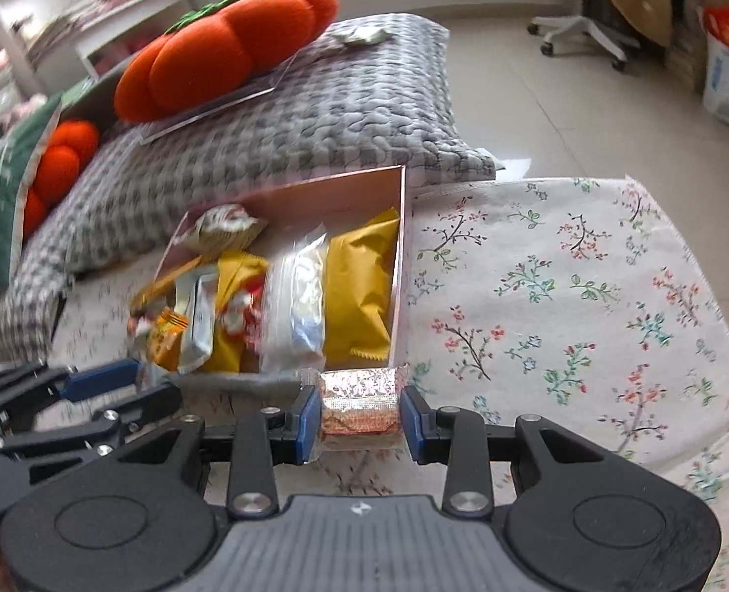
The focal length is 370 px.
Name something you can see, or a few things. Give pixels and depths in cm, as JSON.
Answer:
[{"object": "foil snack", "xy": [360, 403], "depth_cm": 13.7}]

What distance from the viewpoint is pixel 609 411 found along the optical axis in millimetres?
206

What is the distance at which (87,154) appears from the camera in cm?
58.1

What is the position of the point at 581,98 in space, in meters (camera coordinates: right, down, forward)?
(0.744, -0.685, 0.967)

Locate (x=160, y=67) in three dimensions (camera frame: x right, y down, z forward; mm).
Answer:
(-261, -300, 355)

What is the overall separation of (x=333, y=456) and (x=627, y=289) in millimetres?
270

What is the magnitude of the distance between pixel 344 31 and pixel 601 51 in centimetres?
147.2

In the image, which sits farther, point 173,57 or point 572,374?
point 173,57

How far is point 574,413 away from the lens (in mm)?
214

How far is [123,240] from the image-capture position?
42.6 cm

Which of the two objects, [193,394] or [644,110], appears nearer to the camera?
[193,394]

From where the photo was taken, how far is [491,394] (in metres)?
0.238

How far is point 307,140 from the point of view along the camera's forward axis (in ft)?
1.167

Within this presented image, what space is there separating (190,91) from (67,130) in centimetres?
46.9

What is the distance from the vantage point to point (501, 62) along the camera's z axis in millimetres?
1199

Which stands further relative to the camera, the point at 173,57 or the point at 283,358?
the point at 173,57

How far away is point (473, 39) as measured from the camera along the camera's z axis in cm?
140.4

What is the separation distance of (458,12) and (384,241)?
213.9 cm
